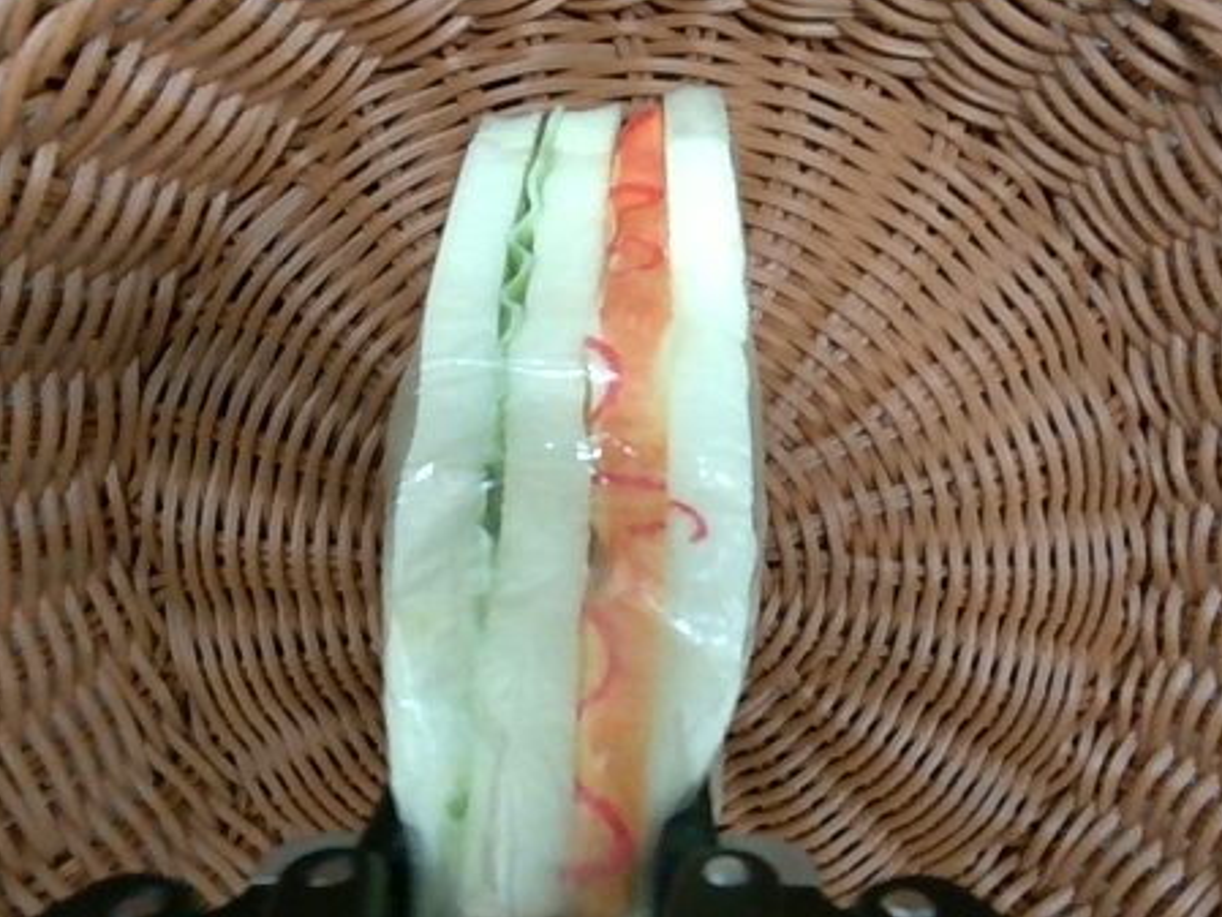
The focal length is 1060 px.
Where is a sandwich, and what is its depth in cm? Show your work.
Pixel: (567, 575)
Opposite edges: (385, 589), (757, 589)
Size in pixels = 757 - 385 = 372 px
Real size ≈ 4.9 cm
Depth = focal length × real size / size in pixels = 1060 × 4.9 / 372 = 14.0 cm
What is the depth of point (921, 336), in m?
0.217
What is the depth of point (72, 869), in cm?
21.1
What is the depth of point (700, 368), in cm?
15.0
